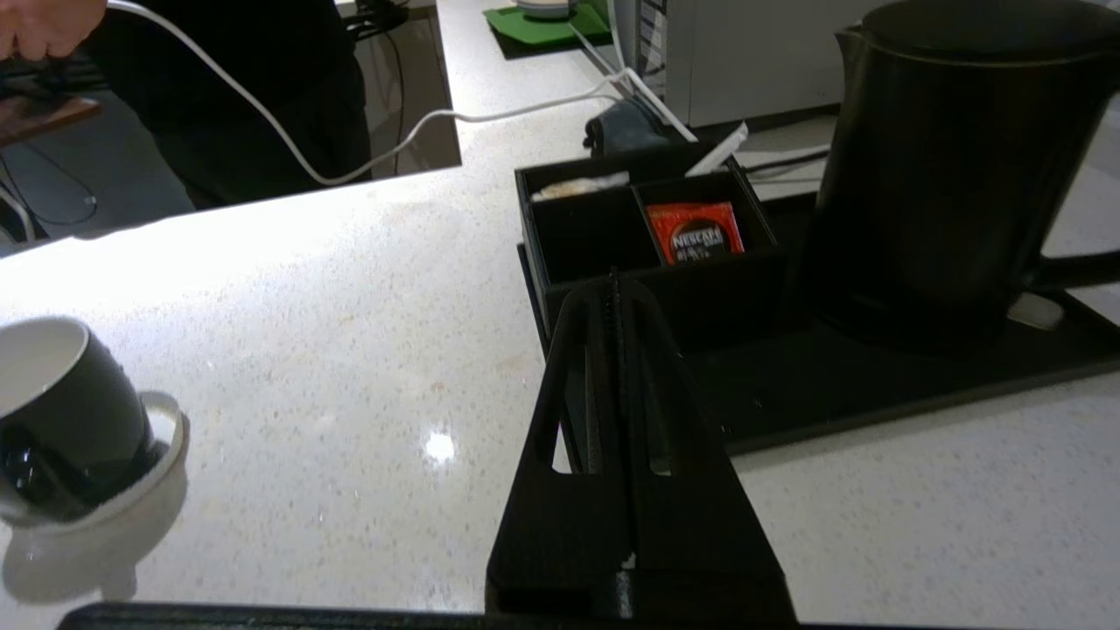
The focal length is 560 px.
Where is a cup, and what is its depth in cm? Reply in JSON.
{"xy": [80, 453], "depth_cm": 29.4}
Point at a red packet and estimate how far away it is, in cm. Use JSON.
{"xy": [694, 226], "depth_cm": 39.6}
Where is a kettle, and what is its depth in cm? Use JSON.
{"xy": [982, 77], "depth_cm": 25.8}
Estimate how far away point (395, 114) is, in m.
1.608
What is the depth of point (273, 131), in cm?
71.5
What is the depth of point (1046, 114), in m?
0.263
